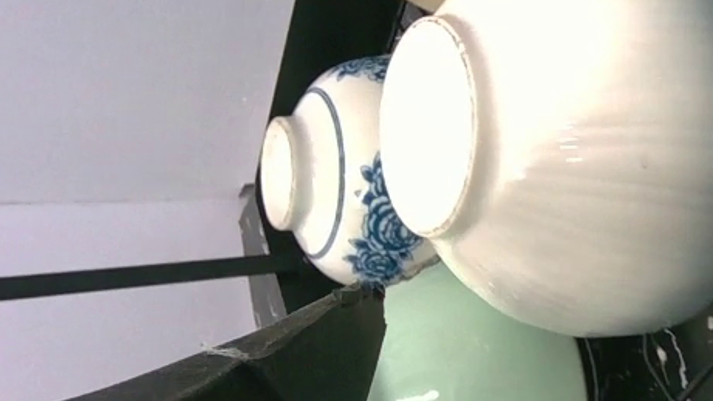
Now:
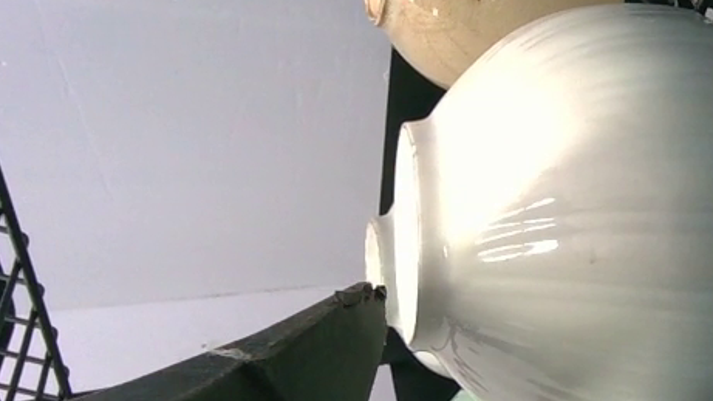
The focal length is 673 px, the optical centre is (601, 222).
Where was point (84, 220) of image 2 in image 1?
out of view
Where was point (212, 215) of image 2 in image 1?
[25, 106]
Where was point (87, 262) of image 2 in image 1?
out of view
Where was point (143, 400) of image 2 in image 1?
on the gripper
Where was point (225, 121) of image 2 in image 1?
out of view
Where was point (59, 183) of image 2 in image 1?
out of view
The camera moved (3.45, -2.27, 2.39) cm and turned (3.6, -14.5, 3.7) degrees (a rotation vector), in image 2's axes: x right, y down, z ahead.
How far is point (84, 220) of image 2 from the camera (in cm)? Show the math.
In image 1: out of view, so can't triangulate
Depth ≈ 51.6 cm
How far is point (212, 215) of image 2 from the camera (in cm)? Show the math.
In image 1: (25, 106)
Lens distortion: too large to triangulate
Depth ≈ 55.5 cm
